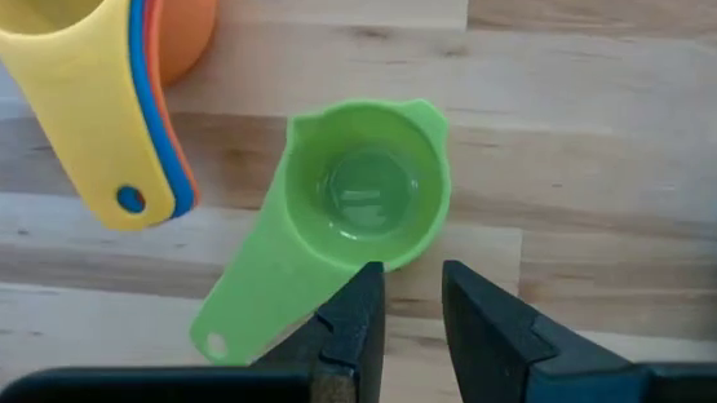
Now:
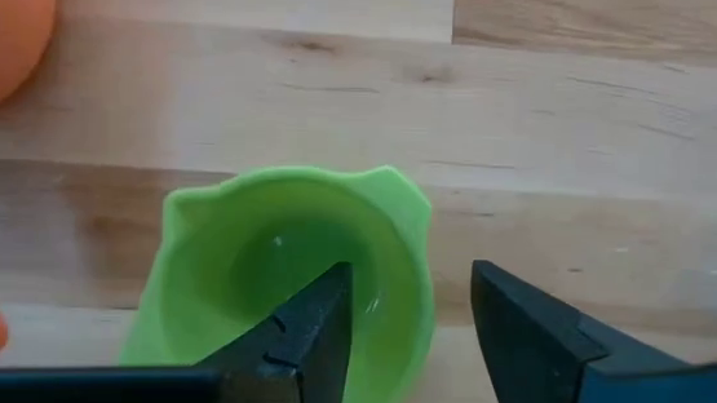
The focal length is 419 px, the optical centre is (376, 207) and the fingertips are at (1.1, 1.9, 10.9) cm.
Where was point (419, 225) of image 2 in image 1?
[441, 134]
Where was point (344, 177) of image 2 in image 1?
[395, 105]
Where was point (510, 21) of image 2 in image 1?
[509, 12]
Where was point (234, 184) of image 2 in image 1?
[331, 109]
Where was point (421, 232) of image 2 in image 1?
[442, 138]
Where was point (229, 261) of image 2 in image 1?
[320, 172]
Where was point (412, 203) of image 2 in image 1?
[437, 121]
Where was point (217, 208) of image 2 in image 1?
[320, 126]
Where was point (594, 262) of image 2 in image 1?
[572, 180]
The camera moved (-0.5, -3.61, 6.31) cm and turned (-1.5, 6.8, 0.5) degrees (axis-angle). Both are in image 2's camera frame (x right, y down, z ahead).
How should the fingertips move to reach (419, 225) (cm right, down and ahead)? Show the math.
Match in image 1: (441, 134)
Lens distortion: small
Corrected for the turn = (441, 134) rotated by (1.5, -6.8, -0.5) degrees = (390, 123)
Disparity in y = 123 − 225 = -102 px
Pixels from centre = 123 − 207 = -84 px
Depth = (focal length × move down − pixels from centre × move ahead) ÷ disparity = (419 × (-3.61) − (-84) × 6.31) ÷ (-102) = (-1512.59 − (-530.04)) ÷ (-102) = -982.55 ÷ (-102) = 9.6 cm
Right of the camera = (x − centre x) × depth ÷ focal length = (419 − 376) × 9.6 ÷ 419 = 1.0 cm
Down from the camera = (y − centre y) × depth ÷ focal length = (225 − 207) × 9.6 ÷ 419 = 0.4 cm
From the fingertips = (right, down, depth) − fingertips = (1.0, 0.4, 9.6) − (1.1, 1.9, 10.9) = (-0.1, -1.5, -1.3) cm
Between the fingers? no
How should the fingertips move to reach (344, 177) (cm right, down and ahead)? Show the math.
Match in image 1: (395, 105)
Lens distortion: small
Corrected for the turn = (395, 105) rotated by (1.5, -6.8, -0.5) degrees = (344, 93)
Disparity in y = 93 − 177 = -84 px
Pixels from centre = 93 − 207 = -114 px
Depth = (focal length × move down − pixels from centre × move ahead) ÷ disparity = (419 × (-3.61) − (-114) × 6.31) ÷ (-84) = (-1512.59 − (-719.34)) ÷ (-84) = -793.25 ÷ (-84) = 9.4 cm
Right of the camera = (x − centre x) × depth ÷ focal length = (344 − 376) × 9.4 ÷ 419 = -0.7 cm
Down from the camera = (y − centre y) × depth ÷ focal length = (177 − 207) × 9.4 ÷ 419 = -0.7 cm
From the fingertips = (right, down, depth) − fingertips = (-0.7, -0.7, 9.4) − (1.1, 1.9, 10.9) = (-1.8, -2.6, -1.5) cm
Between the fingers? no
